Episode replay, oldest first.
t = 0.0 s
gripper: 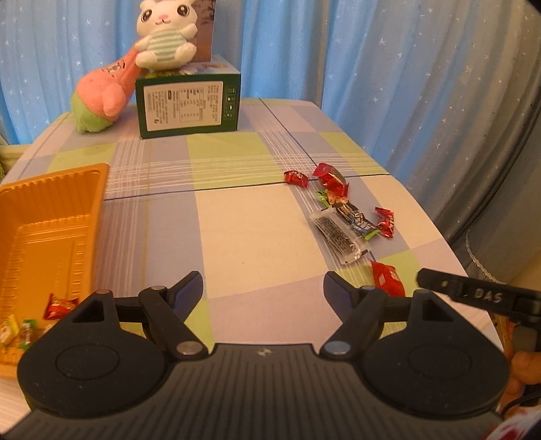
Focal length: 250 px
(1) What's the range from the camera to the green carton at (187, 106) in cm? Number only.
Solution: 44.3
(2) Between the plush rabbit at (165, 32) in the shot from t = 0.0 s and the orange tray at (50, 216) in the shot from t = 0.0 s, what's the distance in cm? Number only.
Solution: 37.8
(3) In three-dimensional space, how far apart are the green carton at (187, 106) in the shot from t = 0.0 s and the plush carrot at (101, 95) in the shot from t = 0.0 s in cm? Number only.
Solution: 20.0
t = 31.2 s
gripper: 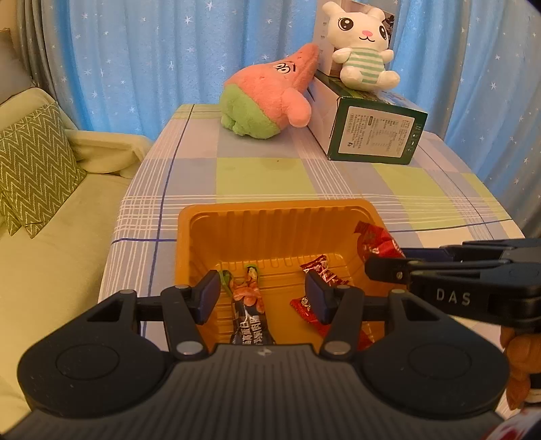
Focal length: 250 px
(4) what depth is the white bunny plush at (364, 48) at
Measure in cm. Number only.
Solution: 34.5
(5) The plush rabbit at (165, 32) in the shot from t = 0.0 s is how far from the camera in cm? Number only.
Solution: 35.7
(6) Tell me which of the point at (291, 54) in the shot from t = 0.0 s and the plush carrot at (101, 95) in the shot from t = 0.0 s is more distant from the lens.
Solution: point at (291, 54) in the shot from t = 0.0 s
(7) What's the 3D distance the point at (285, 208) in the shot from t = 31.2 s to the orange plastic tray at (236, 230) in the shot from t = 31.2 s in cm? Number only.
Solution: 5.5
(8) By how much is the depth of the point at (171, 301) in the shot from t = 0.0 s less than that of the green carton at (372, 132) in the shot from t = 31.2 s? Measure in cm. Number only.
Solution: 32.3
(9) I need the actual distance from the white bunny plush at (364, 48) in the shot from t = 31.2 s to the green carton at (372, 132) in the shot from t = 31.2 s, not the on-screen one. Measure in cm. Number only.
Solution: 15.9
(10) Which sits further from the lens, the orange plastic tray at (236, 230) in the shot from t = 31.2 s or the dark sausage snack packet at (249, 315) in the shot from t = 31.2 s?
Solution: orange plastic tray
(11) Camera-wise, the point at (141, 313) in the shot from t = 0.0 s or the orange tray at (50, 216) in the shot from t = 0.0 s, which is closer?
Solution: point at (141, 313) in the shot from t = 0.0 s
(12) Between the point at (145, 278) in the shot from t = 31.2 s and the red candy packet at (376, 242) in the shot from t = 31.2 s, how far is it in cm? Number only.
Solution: 23.7
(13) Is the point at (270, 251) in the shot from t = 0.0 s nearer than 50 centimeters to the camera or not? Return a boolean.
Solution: True
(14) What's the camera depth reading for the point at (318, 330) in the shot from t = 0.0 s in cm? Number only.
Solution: 24.2
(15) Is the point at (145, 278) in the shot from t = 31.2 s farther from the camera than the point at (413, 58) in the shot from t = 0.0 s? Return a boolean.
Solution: False
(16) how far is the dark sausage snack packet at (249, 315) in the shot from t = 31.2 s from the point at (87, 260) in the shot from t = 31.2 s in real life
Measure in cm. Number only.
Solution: 65.9
